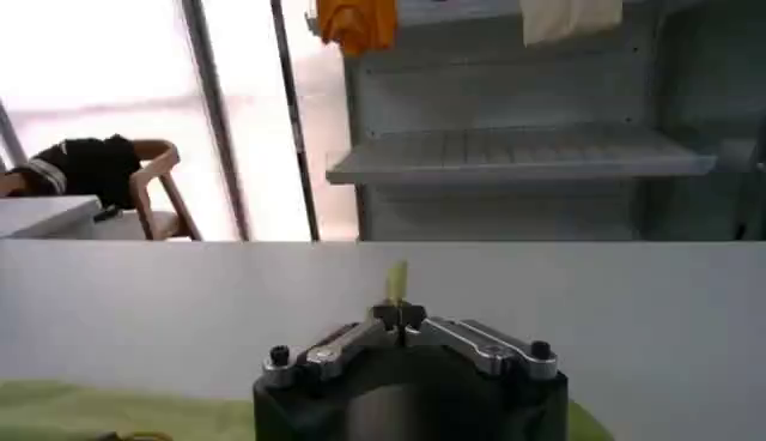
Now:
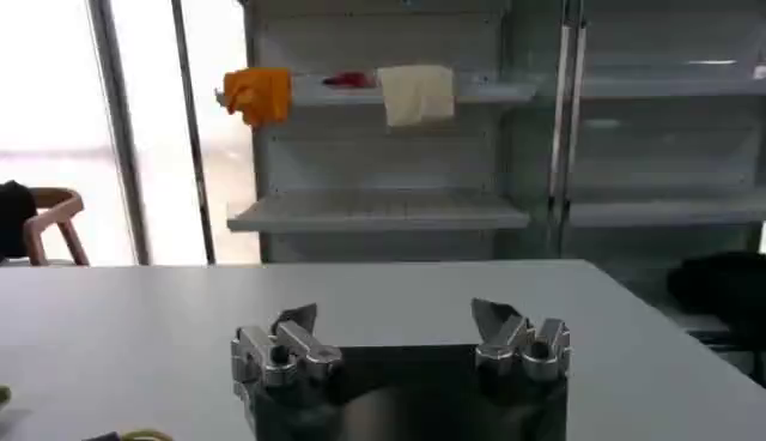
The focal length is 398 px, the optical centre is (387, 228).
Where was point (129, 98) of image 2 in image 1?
[212, 38]
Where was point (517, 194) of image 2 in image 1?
[687, 128]
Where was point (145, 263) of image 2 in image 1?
[240, 213]
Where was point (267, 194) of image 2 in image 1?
[363, 139]
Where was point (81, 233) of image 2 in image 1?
[181, 183]
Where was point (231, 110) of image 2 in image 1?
[325, 40]
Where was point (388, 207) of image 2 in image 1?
[513, 151]
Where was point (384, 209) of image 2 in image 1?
[509, 153]
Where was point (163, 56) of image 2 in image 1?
out of view
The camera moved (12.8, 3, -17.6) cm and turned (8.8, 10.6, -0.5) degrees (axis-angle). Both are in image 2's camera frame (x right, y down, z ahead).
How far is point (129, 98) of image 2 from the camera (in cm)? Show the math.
In image 1: (212, 38)
Lens distortion: small
Without the rotation = (212, 38) rotated by (-8.8, -10.6, 0.5) degrees = (132, 92)
Parallax in y = 92 - 98 = -6 px, too small to triangulate
Depth by eye ≈ 169.2 cm
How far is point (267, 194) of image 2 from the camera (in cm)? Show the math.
In image 1: (363, 139)
Lens distortion: small
Without the rotation = (363, 139) rotated by (-8.8, -10.6, 0.5) degrees = (289, 200)
Parallax in x = 289 - 267 = 22 px
Pixels from centre = 289 - 387 = -98 px
Depth = (focal length × move right - pixels from centre × move ahead) / parallax = (398 × 12.8 - (-98) × (-17.6)) / 22 = (5094.4 - 1724.8) / 22 = 3369.6 / 22 = 153.2 cm
